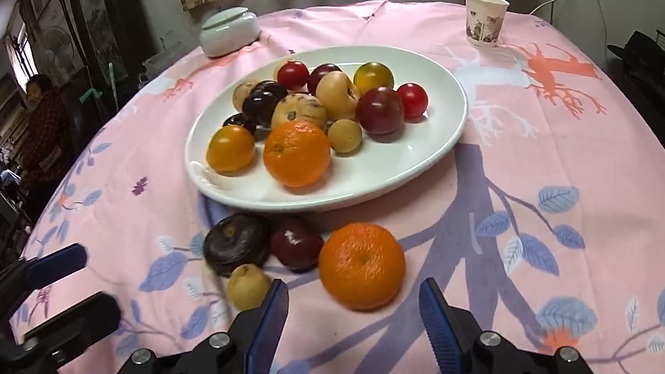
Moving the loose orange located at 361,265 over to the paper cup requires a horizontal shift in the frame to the right.
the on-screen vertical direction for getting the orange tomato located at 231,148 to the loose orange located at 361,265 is down
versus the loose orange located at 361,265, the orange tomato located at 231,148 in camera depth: farther
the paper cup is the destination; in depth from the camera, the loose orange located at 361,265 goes farther
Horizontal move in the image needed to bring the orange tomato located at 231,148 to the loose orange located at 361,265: right.
